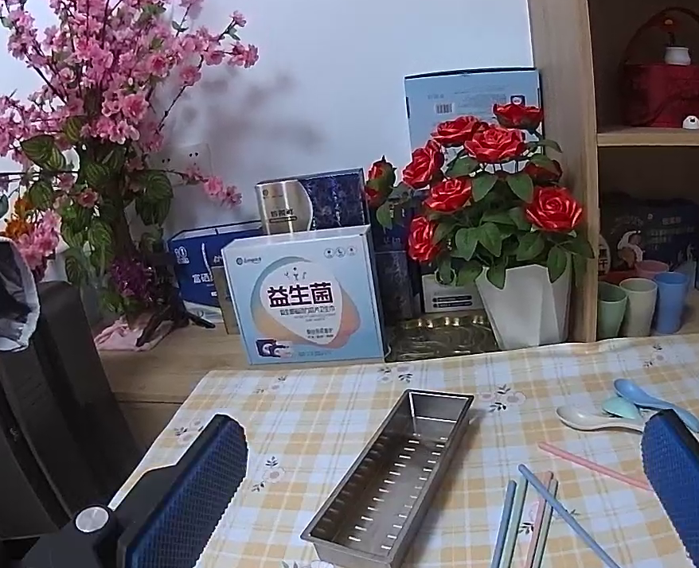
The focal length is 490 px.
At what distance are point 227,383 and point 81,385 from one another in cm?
29.5

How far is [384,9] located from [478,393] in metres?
0.81

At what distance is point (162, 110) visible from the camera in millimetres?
1131

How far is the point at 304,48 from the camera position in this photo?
3.335 ft

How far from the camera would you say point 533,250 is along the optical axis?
652mm

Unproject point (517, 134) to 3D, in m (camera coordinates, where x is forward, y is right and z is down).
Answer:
(0.611, 0.221, -0.204)

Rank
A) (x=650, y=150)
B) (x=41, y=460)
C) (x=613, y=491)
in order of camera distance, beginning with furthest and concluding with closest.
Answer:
(x=650, y=150) > (x=41, y=460) > (x=613, y=491)

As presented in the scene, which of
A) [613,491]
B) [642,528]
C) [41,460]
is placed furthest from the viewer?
[41,460]

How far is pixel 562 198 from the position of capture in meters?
0.62

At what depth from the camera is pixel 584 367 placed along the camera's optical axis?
687mm

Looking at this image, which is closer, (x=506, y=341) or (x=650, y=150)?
(x=506, y=341)

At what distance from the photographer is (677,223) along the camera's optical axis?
0.89 meters

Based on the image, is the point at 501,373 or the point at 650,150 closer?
the point at 501,373

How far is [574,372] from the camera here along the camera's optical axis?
68.4cm

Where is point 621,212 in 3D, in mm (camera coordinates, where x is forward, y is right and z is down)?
(843, 525, -141)

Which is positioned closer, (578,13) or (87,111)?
(578,13)

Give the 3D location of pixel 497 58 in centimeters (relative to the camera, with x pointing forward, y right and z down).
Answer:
(94.1, 30.4, -48.9)

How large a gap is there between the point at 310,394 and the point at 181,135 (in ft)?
2.46

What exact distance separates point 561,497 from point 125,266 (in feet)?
3.47

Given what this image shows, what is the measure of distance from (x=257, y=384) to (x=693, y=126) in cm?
92.5

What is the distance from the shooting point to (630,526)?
15.42 inches

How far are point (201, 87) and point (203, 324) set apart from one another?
580 mm

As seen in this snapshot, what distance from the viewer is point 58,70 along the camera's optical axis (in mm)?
842
